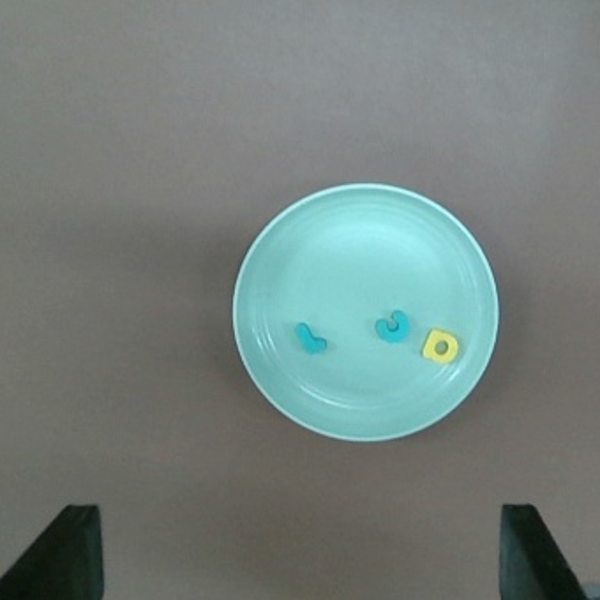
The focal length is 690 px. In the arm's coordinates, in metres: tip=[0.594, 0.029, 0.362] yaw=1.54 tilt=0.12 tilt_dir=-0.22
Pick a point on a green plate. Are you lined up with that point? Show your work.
Green plate: pixel (362, 253)
Where the gripper would land: (343, 245)
Gap right in the picture ≈ 0.015 m
Gap up in the picture ≈ -0.006 m
Picture right, in the arm's axes = (cos(yaw), sin(yaw)) = (cos(1.54), sin(1.54)) = (0.031, 1.000)
Picture up, in the arm's axes = (-sin(yaw), cos(yaw)) = (-1.000, 0.031)
Move = gap right × picture right + gap up × picture up = 0.015 × (0.031, 1.000) + (-0.006) × (-1.000, 0.031) = (0.006, 0.015) m
Target = tip + move = (0.594, 0.029) + (0.006, 0.015) = (0.600, 0.044) m
Distance to move = √(0.006² + 0.015²) = 0.016 m
Lined up (within 0.02 m)? 0.016 < 0.02, so yes
